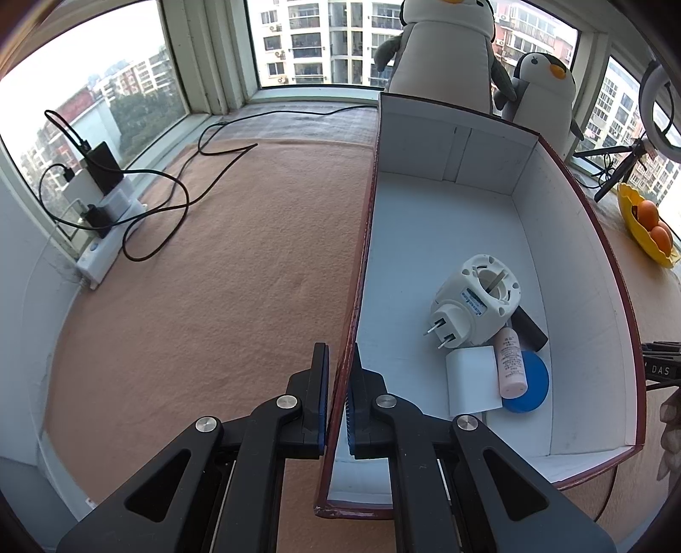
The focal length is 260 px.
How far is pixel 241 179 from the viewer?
0.983ft

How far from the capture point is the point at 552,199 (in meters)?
0.18

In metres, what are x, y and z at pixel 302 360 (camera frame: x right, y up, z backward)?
(-0.024, -0.057, -0.185)

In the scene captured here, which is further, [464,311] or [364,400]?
[464,311]

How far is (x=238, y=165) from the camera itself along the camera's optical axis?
0.32m

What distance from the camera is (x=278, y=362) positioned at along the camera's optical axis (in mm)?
185

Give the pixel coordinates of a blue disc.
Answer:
[532,383]

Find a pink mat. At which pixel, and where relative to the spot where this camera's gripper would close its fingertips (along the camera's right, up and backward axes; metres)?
(213, 277), offset (-0.113, 0.040, -0.094)

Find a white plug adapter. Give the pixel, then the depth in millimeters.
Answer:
[475,300], 151 millimeters

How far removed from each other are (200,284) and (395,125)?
0.25 metres

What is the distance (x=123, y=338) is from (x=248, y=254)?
157 millimetres

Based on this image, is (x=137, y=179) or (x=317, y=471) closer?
(x=317, y=471)

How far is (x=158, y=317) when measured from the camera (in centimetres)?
20.4

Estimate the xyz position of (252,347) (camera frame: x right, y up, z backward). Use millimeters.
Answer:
(-64, -50, -191)

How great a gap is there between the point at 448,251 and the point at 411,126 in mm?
139

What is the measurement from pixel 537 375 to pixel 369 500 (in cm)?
15.5

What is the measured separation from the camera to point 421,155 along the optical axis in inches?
10.37

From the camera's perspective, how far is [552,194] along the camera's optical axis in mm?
184

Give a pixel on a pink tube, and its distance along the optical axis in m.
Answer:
(511, 364), 0.146 m

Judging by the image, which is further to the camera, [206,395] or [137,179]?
[137,179]

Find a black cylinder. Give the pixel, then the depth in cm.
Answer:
(530, 330), 16.6 cm

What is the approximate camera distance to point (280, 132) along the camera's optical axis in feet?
1.19

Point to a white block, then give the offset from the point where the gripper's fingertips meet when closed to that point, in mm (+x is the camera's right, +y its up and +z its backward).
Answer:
(473, 385), offset (92, -33, -17)
